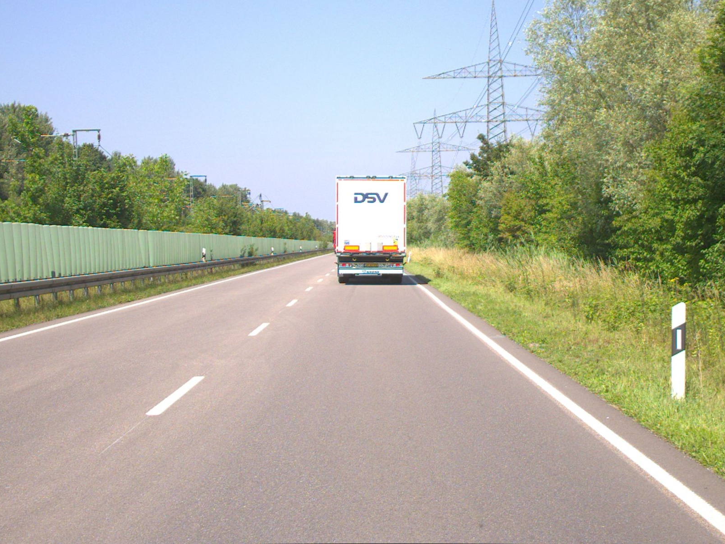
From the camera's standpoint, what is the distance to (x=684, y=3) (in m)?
43.3

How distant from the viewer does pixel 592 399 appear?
1535 centimetres

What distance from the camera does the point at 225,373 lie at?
18.2m

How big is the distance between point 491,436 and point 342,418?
1.77 meters

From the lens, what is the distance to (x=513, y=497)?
30.8 ft

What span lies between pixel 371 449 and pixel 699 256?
84.0ft

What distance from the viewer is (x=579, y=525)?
28.0 feet

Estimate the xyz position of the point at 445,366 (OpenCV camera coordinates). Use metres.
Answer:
(1.04, 1.16, 19.30)

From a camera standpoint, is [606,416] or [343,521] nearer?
[343,521]

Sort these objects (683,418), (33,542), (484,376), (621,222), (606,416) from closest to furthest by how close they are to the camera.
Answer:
(33,542), (683,418), (606,416), (484,376), (621,222)

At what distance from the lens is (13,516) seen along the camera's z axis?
8.80 metres

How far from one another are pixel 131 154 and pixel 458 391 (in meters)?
50.5

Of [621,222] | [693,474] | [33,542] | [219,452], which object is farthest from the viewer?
[621,222]

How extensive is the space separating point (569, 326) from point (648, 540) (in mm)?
20283

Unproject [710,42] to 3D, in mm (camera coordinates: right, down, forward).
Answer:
(8948, -5858, 39829)

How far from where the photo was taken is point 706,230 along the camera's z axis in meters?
33.9

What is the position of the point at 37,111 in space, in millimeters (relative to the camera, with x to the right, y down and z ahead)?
(-9987, -4908, 47850)

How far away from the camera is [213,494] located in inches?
377

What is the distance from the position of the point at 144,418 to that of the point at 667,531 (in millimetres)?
6414

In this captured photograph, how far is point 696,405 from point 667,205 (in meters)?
24.3

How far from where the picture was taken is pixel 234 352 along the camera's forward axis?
2154 centimetres

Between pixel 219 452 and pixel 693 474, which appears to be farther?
pixel 219 452

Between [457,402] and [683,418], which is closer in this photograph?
[683,418]
